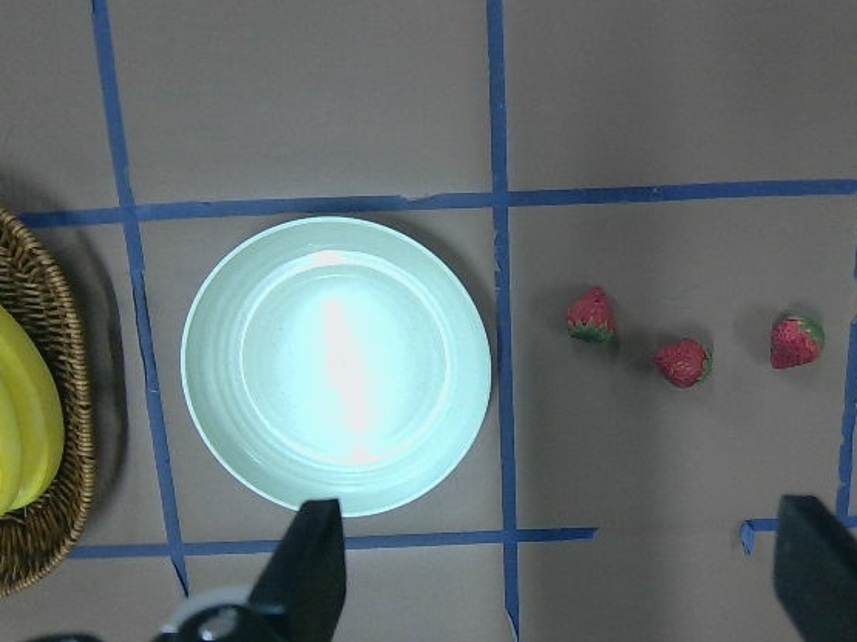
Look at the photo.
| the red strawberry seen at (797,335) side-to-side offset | 16.7 centimeters to the right |
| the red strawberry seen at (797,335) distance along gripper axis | 30.6 centimeters |
